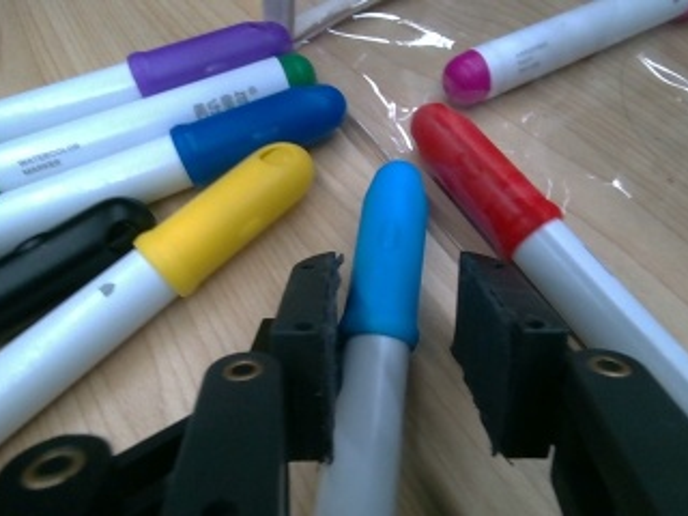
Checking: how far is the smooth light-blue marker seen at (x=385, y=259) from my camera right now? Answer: Roughly 9.1 cm.
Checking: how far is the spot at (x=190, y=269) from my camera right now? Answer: Roughly 10.6 cm.
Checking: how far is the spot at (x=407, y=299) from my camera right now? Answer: Roughly 8.9 cm.
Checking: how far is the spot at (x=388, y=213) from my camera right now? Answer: Roughly 9.6 cm.
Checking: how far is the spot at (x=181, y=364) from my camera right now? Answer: Roughly 10.9 cm.
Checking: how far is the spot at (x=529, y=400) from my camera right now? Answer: Roughly 6.8 cm.
